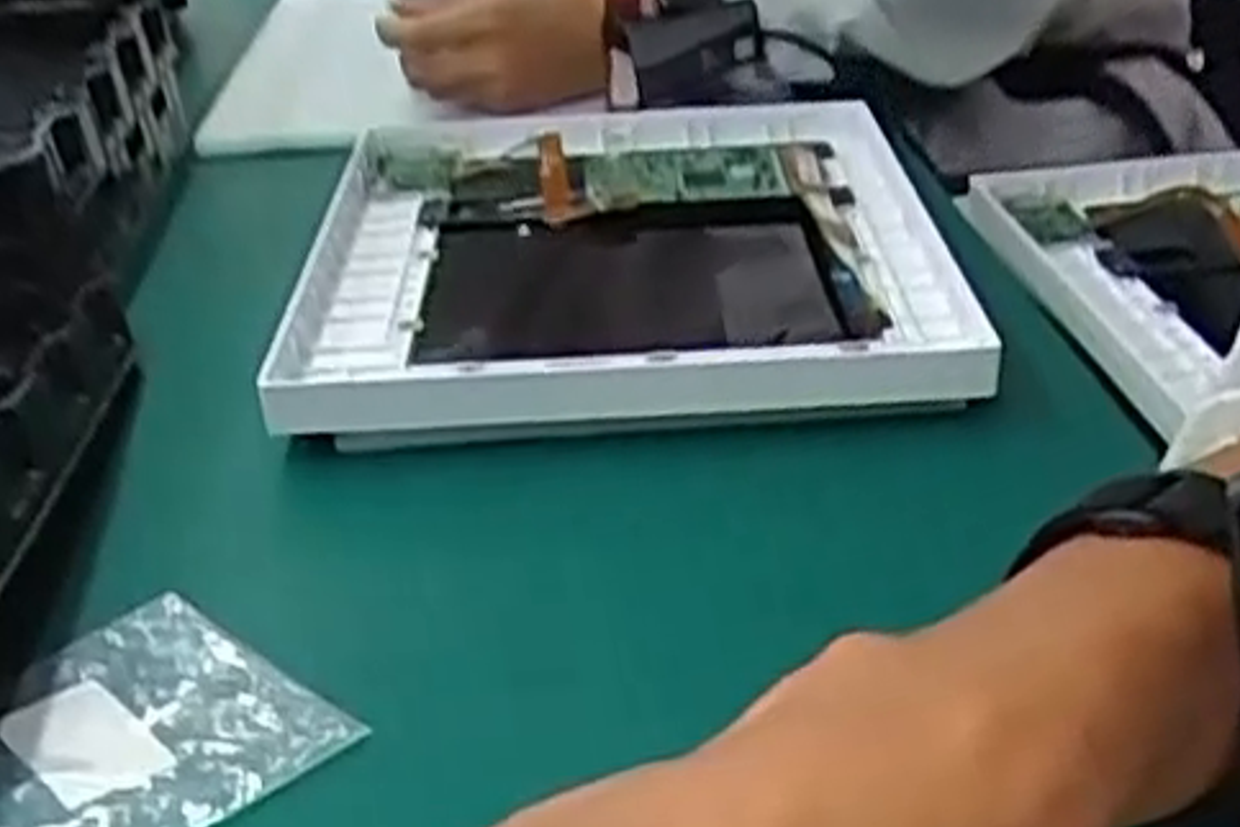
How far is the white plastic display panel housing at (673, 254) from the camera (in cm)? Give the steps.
Endpoints: (258, 370), (990, 318)
True size ≈ 31.7 cm
Size in pixels = sqrt((990 - 258)^2 + (370 - 318)^2) = 734 px
Focal length ≈ 1560 px
Depth = focal length * true size / size in pixels = 1560 * 31.7 / 734 = 67.4 cm
